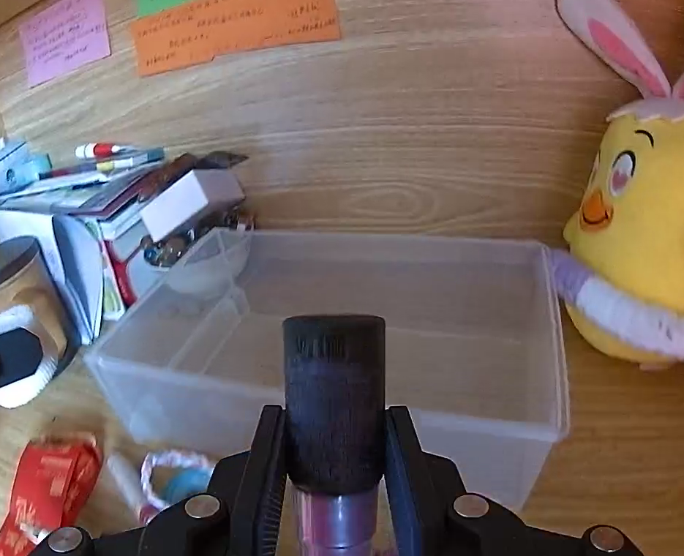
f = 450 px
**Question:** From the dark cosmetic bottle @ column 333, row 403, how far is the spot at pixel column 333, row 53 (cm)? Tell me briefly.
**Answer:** Roughly 32.8 centimeters in a straight line.

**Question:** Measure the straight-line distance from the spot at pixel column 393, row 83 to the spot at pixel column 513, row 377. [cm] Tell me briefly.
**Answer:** approx 24.6 centimeters

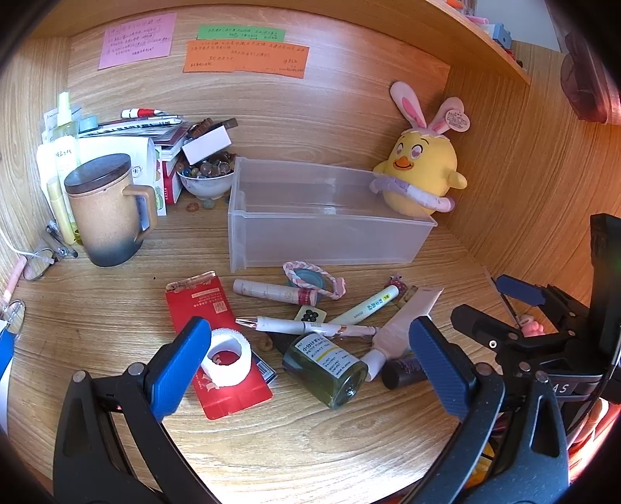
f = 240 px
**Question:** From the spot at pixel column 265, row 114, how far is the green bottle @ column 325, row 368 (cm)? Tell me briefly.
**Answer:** Roughly 40.0 centimeters in a straight line.

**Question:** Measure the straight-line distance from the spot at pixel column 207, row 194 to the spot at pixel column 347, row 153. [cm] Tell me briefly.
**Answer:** approx 28.9 centimeters

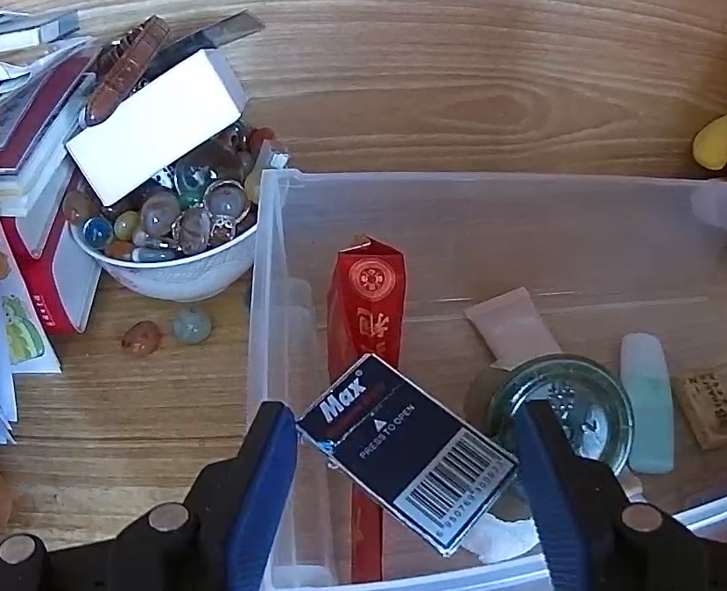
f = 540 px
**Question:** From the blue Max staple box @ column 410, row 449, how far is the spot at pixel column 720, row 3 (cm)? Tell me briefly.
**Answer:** Roughly 33.7 centimeters in a straight line.

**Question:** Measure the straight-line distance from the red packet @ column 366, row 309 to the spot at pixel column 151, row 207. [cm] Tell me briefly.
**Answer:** approx 10.2 centimeters

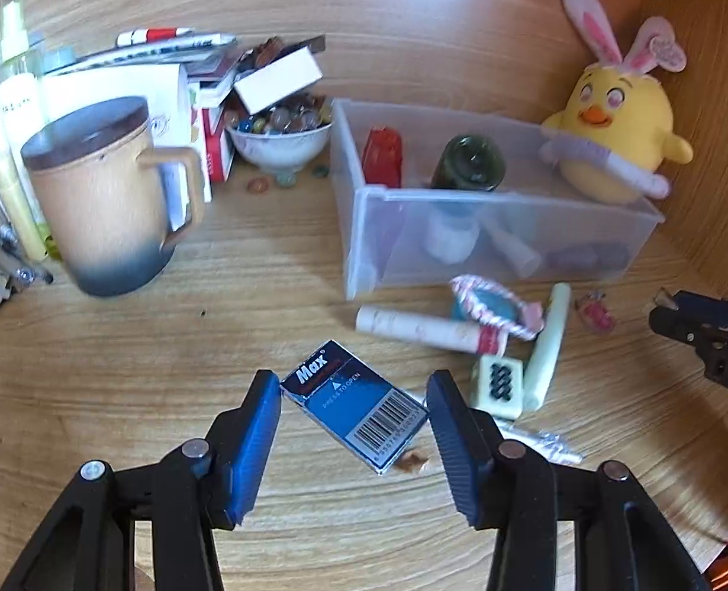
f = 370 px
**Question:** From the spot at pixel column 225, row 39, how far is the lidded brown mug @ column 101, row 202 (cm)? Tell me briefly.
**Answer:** Roughly 16.2 centimeters in a straight line.

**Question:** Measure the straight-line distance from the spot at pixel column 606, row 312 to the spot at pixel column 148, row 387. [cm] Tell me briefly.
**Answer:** approx 31.3 centimeters

